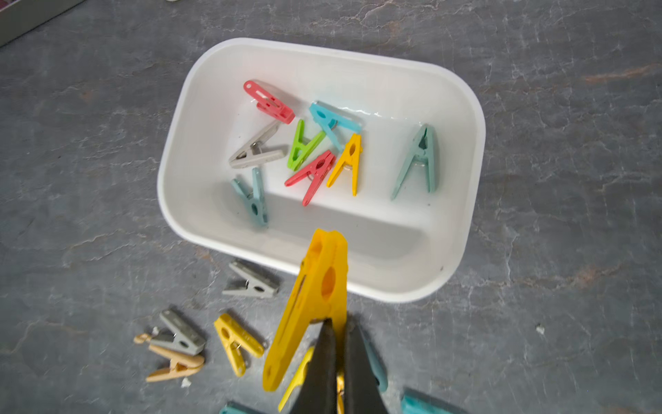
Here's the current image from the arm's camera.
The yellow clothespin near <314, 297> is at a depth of 7.7 centimetres.
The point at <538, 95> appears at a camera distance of 22.0 centimetres.
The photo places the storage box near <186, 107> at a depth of 20.0 centimetres.
